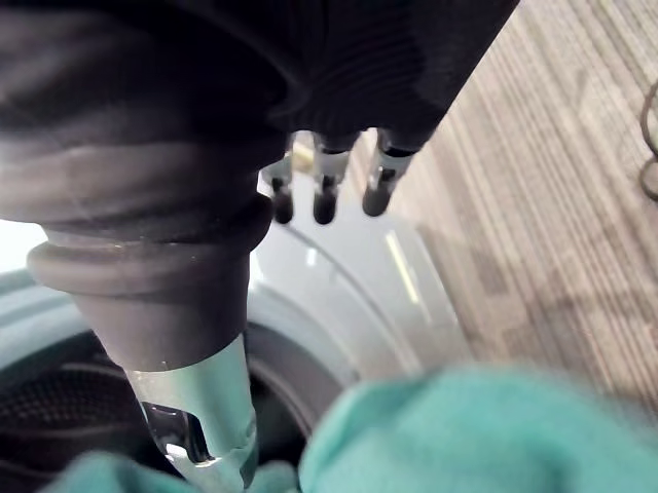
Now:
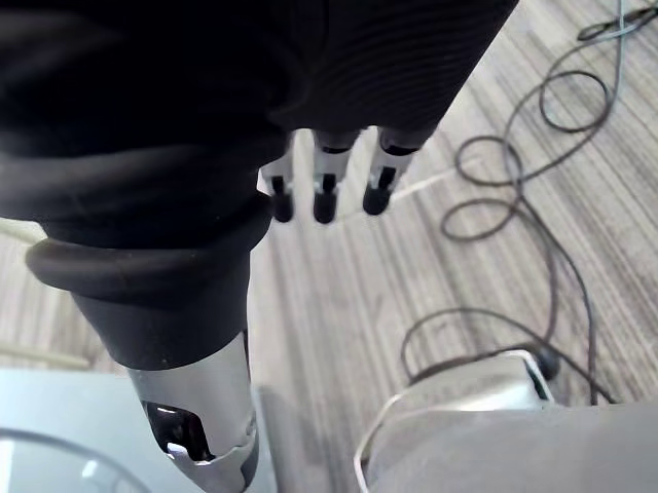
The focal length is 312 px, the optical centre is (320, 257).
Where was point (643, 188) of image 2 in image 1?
out of view
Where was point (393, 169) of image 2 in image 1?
on the gripper
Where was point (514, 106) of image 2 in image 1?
out of view
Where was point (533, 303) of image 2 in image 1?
out of view
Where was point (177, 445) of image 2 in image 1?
on the gripper
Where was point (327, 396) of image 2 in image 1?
[507, 221]
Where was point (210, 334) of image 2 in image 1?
on the gripper
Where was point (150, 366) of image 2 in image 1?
on the gripper
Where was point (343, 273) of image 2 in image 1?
[515, 69]
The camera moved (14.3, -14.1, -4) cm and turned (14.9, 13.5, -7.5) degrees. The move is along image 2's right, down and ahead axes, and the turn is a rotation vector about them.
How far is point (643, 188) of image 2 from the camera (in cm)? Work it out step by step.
Match in image 1: out of view, so can't triangulate
Depth ≈ 41.4 cm
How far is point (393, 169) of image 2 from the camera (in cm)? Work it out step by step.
Match in image 1: it moves with the camera, so can't triangulate
Depth ≈ 14.1 cm
